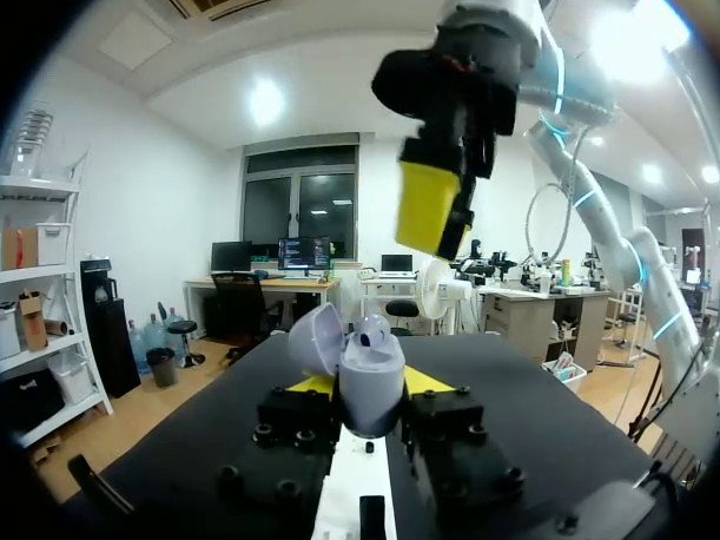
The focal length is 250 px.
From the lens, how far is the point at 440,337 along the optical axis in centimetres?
66.6

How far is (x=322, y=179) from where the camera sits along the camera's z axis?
3.09m

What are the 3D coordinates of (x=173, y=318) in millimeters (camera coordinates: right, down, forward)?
(-1812, 461, 1876)

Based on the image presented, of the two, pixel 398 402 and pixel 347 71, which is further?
pixel 347 71

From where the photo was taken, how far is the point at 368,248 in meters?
2.94

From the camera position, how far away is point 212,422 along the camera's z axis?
0.26 metres

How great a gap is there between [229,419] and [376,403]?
0.33 metres

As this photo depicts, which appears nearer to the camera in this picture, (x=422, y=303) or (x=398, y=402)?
(x=398, y=402)

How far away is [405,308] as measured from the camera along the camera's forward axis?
2045mm

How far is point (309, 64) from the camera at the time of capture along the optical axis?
1407 millimetres

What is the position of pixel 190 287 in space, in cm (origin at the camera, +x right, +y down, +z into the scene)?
(-193.8, 18.5, 234.6)

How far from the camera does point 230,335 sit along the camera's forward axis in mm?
2729

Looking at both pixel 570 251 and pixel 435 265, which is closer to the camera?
pixel 435 265

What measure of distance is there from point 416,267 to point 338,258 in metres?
0.97

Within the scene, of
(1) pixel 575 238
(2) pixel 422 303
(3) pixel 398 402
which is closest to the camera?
(3) pixel 398 402

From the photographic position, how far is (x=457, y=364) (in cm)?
48.0

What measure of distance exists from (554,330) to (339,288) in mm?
2224

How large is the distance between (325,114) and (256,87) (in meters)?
0.88

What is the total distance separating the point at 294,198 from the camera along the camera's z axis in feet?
10.27

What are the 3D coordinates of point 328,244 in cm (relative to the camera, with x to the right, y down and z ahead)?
(-33.3, -26.5, 257.7)

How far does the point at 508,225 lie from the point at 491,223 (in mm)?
238

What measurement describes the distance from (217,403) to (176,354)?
6.961 ft

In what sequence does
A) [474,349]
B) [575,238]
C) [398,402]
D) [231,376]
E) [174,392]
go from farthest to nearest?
[575,238] → [174,392] → [474,349] → [231,376] → [398,402]
